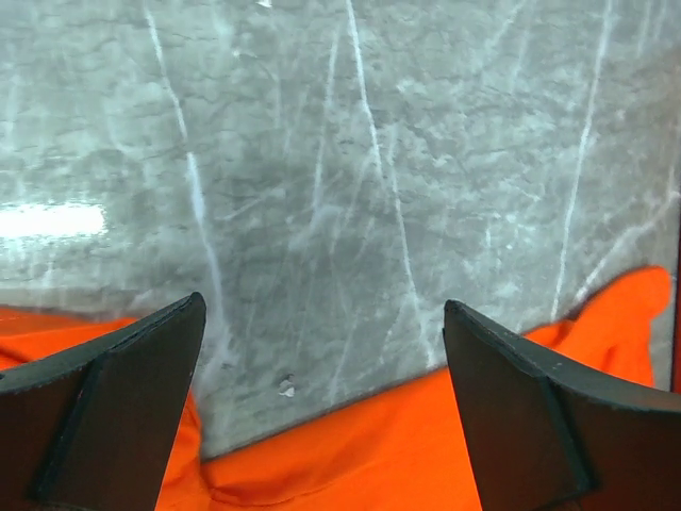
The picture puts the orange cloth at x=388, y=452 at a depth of 25 centimeters.
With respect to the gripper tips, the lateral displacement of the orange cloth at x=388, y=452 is 4 centimeters right.
